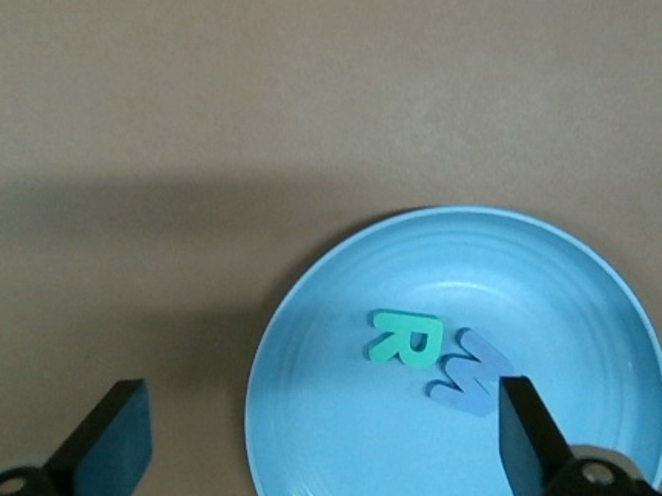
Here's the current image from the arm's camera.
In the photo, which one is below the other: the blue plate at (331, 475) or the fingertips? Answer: The blue plate at (331, 475)
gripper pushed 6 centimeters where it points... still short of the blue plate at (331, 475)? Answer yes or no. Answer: Yes
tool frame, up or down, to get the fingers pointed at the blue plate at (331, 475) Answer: Down
